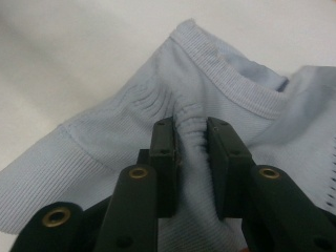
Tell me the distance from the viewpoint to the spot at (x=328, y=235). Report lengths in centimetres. about 4.7 cm
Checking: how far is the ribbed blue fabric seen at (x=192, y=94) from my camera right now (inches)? about 6.3 in
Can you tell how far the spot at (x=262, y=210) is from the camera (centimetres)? about 6.0 cm
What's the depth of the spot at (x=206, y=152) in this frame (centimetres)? about 10.5 cm
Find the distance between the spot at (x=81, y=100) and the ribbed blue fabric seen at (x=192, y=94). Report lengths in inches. about 4.0 in
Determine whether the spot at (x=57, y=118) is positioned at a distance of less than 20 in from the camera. yep
